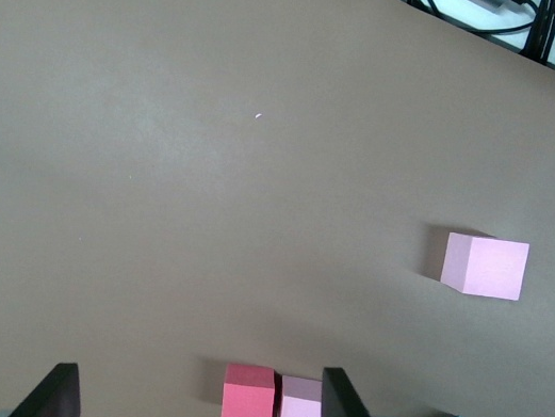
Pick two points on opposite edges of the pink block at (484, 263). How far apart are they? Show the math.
Physical size ≈ 6.3 cm
Edges: (480, 294), (488, 237)
Size in the image = sqrt((488 - 480)^2 + (294 - 237)^2) = 58 px
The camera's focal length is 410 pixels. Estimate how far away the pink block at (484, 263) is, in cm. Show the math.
Distance = focal length * physical size / size in the image = 410 * 6.3 / 58 = 44.5 cm
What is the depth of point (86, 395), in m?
0.565
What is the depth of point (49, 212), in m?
0.551
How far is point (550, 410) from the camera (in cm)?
50.8
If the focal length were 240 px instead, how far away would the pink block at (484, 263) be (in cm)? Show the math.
Distance = focal length * physical size / size in the image = 240 * 6.3 / 58 = 26.1 cm
